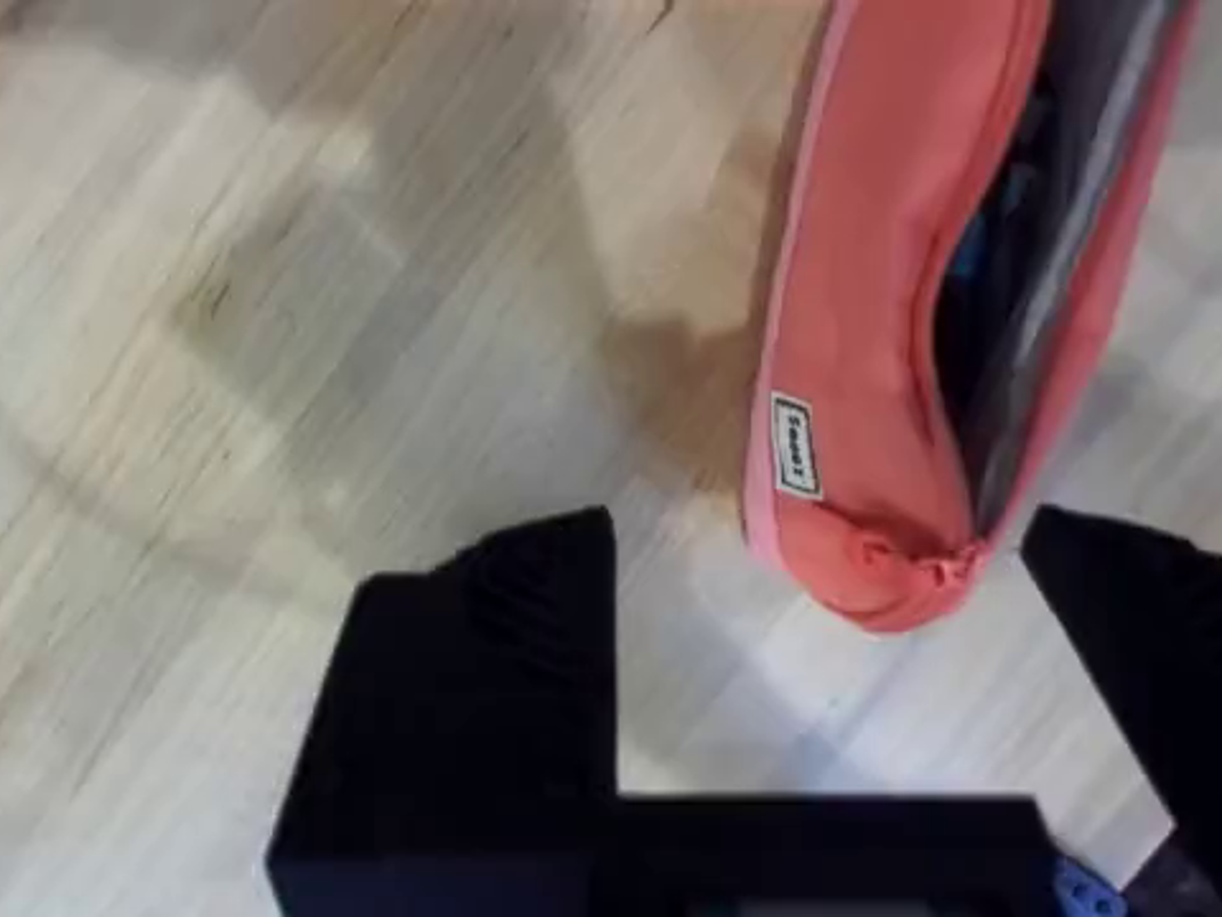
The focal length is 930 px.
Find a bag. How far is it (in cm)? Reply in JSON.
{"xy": [983, 138], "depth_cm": 25.0}
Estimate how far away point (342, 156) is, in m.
0.286
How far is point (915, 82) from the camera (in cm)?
26.3
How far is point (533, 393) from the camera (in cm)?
32.3
